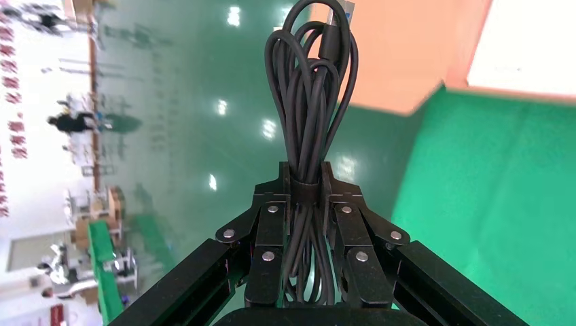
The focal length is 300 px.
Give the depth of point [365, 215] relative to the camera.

4.7 in.

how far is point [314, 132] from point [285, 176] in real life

1.1 in.

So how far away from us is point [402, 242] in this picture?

4.1 in.

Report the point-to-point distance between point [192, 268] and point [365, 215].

2.7 in.

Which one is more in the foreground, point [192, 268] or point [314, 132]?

Point [192, 268].

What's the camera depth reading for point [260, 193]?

5.5 in.

